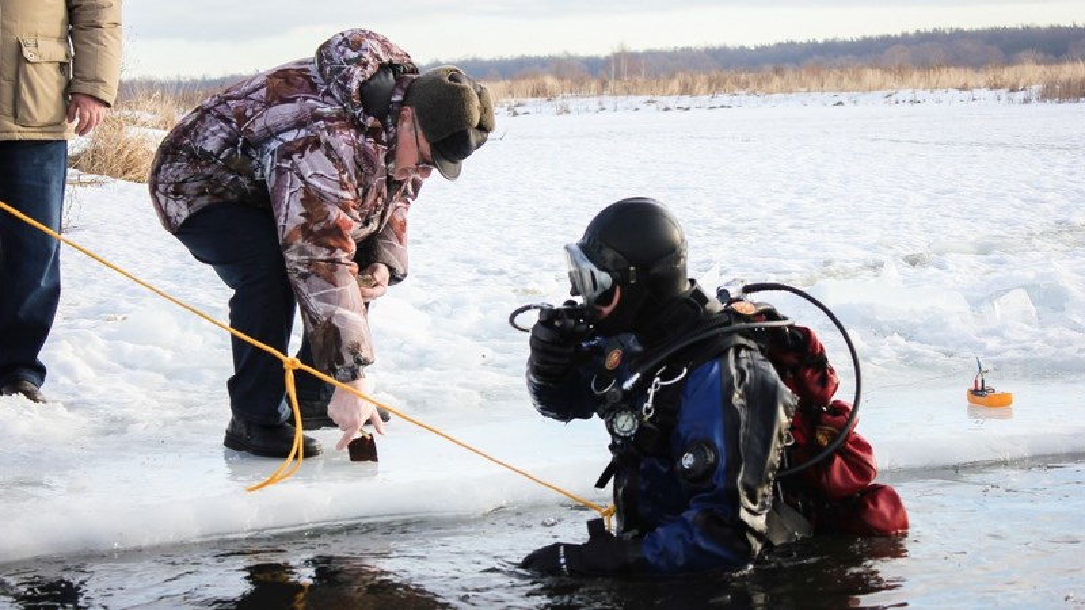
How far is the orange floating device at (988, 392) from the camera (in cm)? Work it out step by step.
Edges: (980, 358), (980, 407)
True size: about 19.8 cm
Size in the image = 407 - 358 = 49 px
Focal length: about 1310 px
Depth = focal length * true size / size in the image = 1310 * 19.8 / 49 = 529.3 cm
